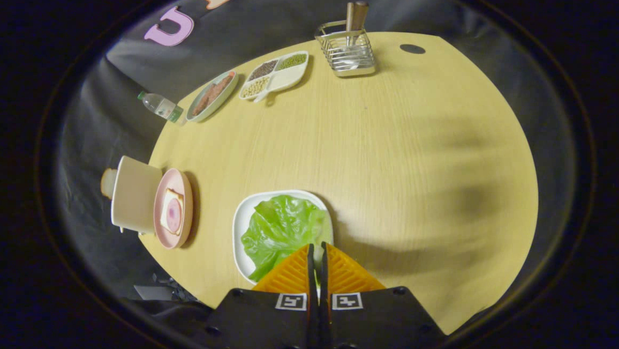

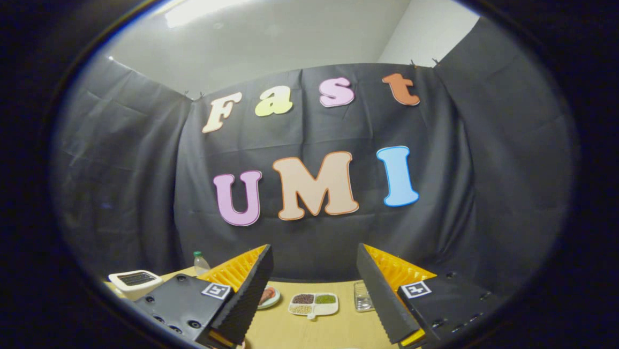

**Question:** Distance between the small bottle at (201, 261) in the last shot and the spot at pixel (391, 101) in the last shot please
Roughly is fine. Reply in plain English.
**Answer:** Estimated: 113 cm.

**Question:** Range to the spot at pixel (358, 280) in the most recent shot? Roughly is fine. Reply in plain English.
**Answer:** Roughly 61 cm from the viewpoint.

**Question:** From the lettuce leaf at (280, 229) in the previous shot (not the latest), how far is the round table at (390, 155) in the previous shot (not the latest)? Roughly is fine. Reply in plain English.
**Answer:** Just about 16 cm.

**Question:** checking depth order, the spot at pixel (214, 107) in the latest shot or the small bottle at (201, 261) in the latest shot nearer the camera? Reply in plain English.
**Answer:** The small bottle at (201, 261) in the latest shot is in front.

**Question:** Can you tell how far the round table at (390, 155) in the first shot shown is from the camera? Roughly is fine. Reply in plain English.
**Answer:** The camera is 19 cm from the round table at (390, 155) in the first shot shown.

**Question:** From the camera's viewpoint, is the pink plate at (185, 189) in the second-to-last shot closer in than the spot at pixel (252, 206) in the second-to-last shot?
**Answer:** No

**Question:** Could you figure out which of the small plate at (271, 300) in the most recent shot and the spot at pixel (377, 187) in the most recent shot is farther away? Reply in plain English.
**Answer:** That's the spot at pixel (377, 187) in the most recent shot.

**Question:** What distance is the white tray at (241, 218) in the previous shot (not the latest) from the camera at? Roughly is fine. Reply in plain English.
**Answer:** Roughly 24 cm from the viewpoint.

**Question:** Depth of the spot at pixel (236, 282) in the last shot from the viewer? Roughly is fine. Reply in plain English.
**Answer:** The depth is 8 cm.

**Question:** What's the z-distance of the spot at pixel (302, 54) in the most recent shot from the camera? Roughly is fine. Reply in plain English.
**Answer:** About 147 cm from the camera.

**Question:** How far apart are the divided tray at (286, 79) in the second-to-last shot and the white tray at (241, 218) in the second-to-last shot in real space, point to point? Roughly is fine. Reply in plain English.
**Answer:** It's about 30 cm.

